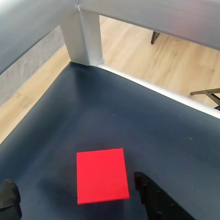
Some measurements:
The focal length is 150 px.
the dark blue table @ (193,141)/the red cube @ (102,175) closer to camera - the red cube
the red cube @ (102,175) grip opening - 3 centimeters
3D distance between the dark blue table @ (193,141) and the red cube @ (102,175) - 8 centimeters
